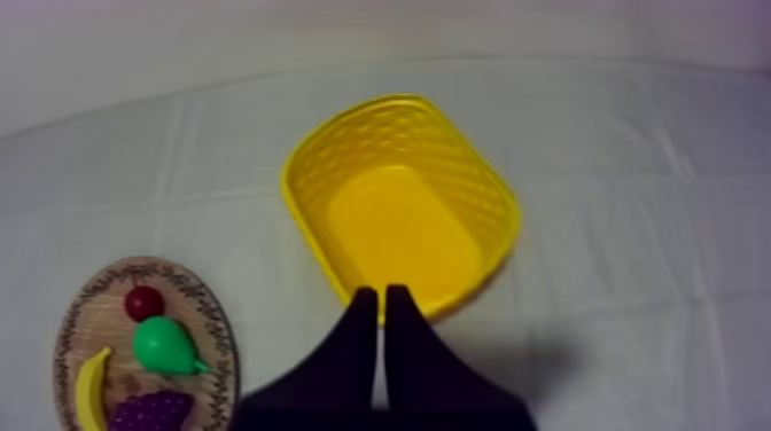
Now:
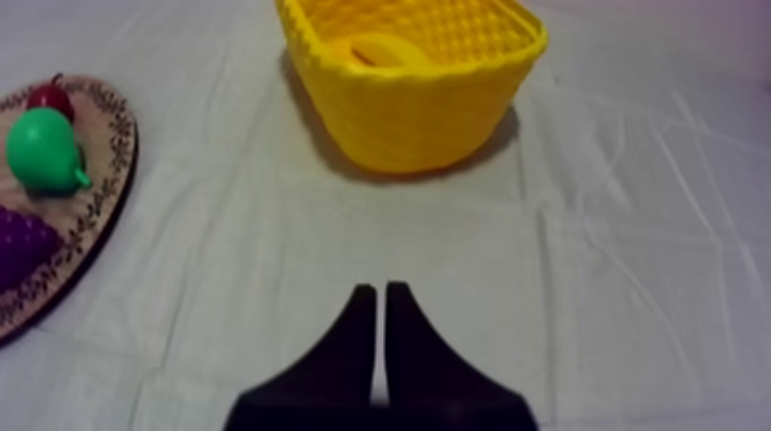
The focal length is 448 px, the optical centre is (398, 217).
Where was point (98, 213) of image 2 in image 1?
[225, 390]
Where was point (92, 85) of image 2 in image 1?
[164, 267]
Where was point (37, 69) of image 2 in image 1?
[102, 242]
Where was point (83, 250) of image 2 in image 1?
[226, 418]
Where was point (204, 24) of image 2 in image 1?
[230, 172]
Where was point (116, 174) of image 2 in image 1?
[224, 357]
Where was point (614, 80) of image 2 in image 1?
[602, 142]
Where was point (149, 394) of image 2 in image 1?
out of view
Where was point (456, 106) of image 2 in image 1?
[453, 300]
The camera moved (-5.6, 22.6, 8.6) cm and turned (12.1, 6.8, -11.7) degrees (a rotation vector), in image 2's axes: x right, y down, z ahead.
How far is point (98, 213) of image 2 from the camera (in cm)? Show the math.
In image 1: (225, 390)
Lens distortion: too large to triangulate
Depth ≈ 27.4 cm
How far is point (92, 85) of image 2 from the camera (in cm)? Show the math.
In image 1: (164, 267)
Lens distortion: too large to triangulate
Depth ≈ 35.5 cm
